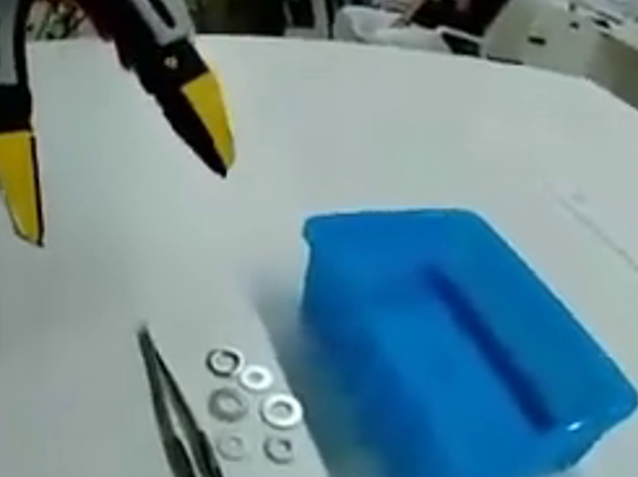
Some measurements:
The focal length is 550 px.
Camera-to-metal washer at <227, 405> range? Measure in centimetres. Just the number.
25.9
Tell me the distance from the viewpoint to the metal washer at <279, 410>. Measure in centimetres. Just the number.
26.2
